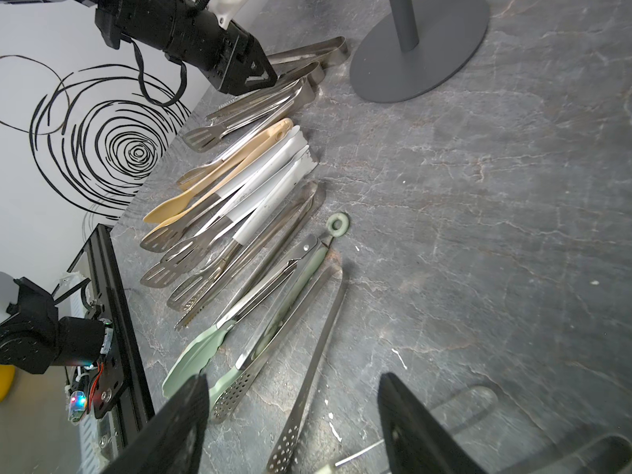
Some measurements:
Input: Between the perforated steel tong at (314, 361) and point (148, 15), what's the distance (m)? Just the number.
Output: 0.337
Input: Where along the depth axis is the perforated steel tong at (314, 361), counting from the camera (m)? Just the number.
Output: 0.221
Input: Quick check: how far is point (504, 58) from point (544, 17) (m)? Just the number.
Output: 0.041
Input: Could you estimate how far point (331, 143) is from the camera (m)? Just the number.
Output: 0.316
Input: depth from camera for point (412, 246)
Answer in m. Just the number.
Output: 0.231
Input: Hey, which is nearer the camera, point (291, 68) or point (504, 58)?
Output: point (504, 58)
Input: depth from camera for point (148, 15)
Answer in m. Just the number.
Output: 0.241
Input: depth from camera for point (544, 17)
Answer in m. Just the number.
Output: 0.245
